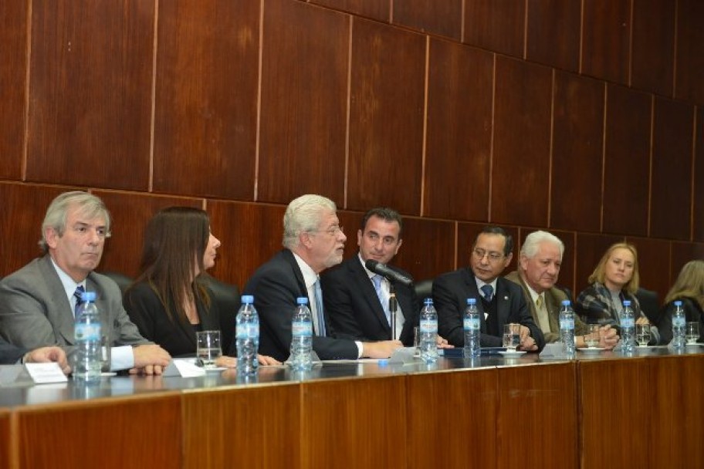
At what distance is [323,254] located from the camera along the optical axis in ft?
14.2

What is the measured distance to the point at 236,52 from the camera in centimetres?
516

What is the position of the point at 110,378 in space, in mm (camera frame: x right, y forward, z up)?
(-675, 2816, -401)

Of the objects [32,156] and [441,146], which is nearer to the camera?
[32,156]

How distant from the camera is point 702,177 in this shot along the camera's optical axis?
8523 mm

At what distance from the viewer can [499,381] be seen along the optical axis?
3.36 metres

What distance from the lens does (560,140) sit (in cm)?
718

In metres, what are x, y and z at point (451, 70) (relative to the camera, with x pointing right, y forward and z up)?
(0.63, 6.38, 1.03)

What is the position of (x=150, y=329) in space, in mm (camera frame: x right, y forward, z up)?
(-751, 3758, -355)

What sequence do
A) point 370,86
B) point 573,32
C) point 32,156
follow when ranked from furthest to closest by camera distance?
1. point 573,32
2. point 370,86
3. point 32,156

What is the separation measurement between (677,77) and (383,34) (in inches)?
134

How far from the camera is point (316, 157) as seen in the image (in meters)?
5.56

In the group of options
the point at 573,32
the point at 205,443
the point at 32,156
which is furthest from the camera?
the point at 573,32

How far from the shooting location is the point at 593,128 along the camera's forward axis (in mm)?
7469

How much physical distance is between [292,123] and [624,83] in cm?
338

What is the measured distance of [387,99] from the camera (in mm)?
5957

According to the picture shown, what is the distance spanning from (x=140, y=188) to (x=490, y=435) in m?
2.23

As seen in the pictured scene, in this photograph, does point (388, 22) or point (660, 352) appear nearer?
point (660, 352)

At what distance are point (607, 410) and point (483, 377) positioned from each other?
743mm

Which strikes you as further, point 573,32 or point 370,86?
point 573,32

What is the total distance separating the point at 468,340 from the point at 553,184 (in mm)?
3237

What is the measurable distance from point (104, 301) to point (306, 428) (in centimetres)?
122

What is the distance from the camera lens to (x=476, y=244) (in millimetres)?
5293
